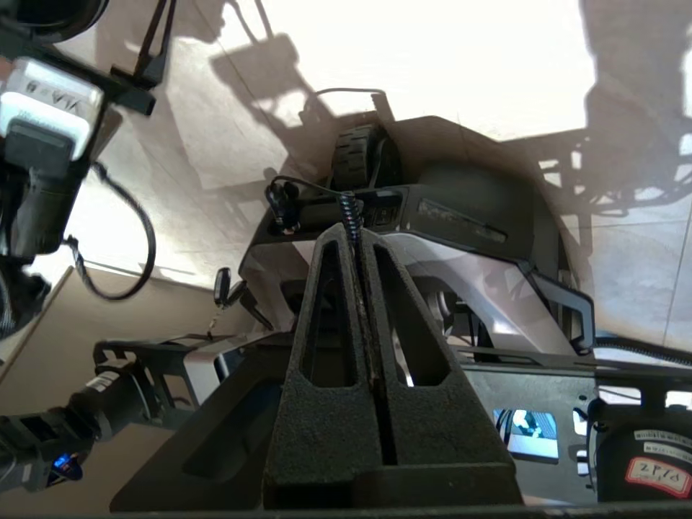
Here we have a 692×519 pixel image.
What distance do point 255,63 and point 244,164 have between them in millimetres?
231

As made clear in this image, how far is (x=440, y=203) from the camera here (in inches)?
23.15

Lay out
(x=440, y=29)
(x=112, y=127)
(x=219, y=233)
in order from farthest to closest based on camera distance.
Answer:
(x=219, y=233), (x=112, y=127), (x=440, y=29)

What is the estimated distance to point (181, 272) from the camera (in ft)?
4.405

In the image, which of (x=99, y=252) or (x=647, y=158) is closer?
(x=647, y=158)

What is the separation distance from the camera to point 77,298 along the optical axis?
1.379 meters

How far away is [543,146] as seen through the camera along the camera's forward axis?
0.711 m

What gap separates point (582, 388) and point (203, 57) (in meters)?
0.680

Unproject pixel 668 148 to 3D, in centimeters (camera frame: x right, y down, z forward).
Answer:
(44.2, -15.3, 66.5)

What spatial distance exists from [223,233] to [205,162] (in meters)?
0.237

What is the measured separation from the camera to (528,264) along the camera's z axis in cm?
59.1

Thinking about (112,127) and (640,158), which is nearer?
(640,158)

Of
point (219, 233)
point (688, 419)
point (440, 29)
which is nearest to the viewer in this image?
point (688, 419)

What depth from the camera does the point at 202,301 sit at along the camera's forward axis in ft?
4.441

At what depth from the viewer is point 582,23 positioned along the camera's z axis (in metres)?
0.560

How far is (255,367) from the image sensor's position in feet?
1.772

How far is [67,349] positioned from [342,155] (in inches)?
41.93

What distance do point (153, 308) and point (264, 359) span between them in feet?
3.028

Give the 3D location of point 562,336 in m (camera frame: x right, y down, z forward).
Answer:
(0.310, 0.112, 0.689)

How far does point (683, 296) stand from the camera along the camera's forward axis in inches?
36.16

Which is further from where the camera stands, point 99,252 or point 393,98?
point 99,252

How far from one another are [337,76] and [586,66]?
0.328 m

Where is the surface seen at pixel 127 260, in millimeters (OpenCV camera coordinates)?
(-668, 3, 1382)
